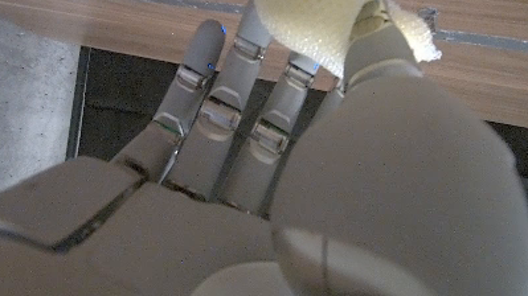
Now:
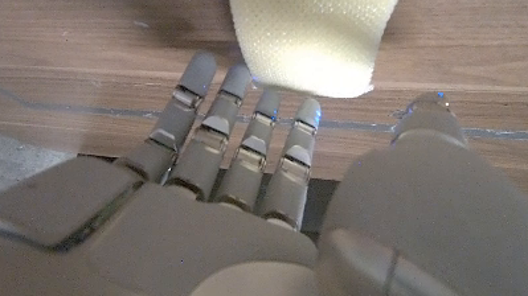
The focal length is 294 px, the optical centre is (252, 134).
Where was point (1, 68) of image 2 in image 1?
out of view
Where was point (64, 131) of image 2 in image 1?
[61, 17]
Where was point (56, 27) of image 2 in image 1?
out of view
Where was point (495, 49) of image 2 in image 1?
out of view
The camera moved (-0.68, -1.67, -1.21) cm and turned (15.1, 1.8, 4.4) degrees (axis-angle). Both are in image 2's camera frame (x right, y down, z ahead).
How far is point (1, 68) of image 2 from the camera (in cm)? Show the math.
In image 1: out of view, so can't triangulate
Estimated depth ≈ 27.1 cm
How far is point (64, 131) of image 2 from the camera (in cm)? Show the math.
In image 1: (61, 17)
Lens distortion: small, but non-square pixels can throw off triangulation
Estimated depth ≈ 47.0 cm
